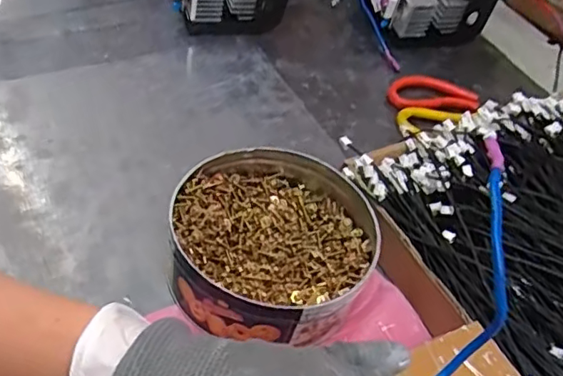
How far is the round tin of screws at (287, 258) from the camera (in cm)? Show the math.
Endpoints: (170, 246), (381, 246)
Real size ≈ 15.9 cm
Size in the image = 381 − 170 = 211 px
Focal length ≈ 560 px
Distance = focal length × real size / size in the image = 560 × 15.9 / 211 = 42.2 cm
